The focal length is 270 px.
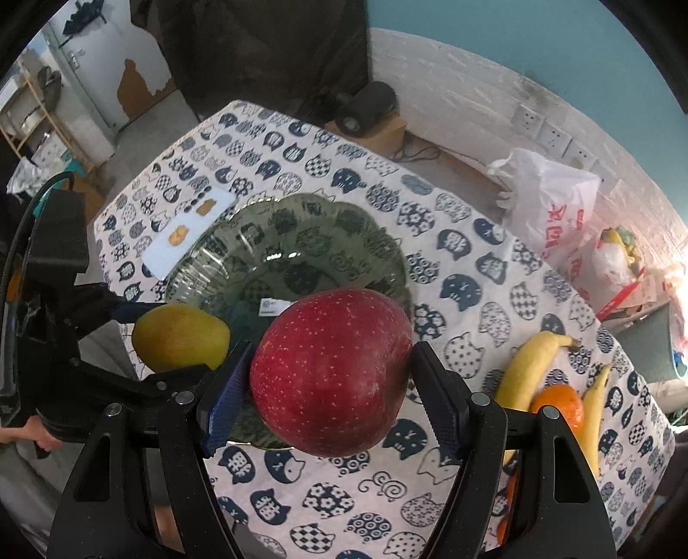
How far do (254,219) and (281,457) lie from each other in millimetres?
274

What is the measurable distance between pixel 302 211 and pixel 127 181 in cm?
142.3

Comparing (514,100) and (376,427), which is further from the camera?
(514,100)

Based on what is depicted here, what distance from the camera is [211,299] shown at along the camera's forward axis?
285mm

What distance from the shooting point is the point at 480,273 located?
0.231m

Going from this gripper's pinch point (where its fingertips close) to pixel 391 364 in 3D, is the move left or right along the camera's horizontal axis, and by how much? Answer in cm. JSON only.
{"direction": "right", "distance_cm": 2.0}

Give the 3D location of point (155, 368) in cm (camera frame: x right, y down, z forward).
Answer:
(-13.1, 6.6, 15.6)

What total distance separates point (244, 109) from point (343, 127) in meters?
0.387

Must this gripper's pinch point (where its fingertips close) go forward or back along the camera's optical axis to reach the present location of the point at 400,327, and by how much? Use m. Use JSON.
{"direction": "back", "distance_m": 0.028}

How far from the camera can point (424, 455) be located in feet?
0.590

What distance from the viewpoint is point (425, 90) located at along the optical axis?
0.636 metres

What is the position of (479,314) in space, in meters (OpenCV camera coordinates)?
(0.134, 0.033, 0.215)

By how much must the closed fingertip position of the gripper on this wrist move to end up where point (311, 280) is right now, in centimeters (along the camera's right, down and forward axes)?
(-2.3, -3.4, 15.0)

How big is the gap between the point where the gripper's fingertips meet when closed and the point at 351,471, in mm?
131

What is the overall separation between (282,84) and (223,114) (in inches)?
9.71

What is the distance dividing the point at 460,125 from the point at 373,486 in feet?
2.886

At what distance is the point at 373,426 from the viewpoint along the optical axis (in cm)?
8.1

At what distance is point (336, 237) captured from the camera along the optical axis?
0.296 metres

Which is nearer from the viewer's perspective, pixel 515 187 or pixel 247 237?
pixel 247 237

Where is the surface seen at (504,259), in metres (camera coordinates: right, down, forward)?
(0.177, -0.020, 0.231)

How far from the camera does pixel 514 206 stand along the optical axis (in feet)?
1.787

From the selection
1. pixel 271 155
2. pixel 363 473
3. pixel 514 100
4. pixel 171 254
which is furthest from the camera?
pixel 514 100

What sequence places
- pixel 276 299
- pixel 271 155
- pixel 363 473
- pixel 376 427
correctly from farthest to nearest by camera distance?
1. pixel 271 155
2. pixel 276 299
3. pixel 363 473
4. pixel 376 427

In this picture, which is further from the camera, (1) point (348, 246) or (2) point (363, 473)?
(1) point (348, 246)

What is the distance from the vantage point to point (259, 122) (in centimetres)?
39.5

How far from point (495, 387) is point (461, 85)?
0.758m

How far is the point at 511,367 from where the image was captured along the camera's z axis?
189 mm
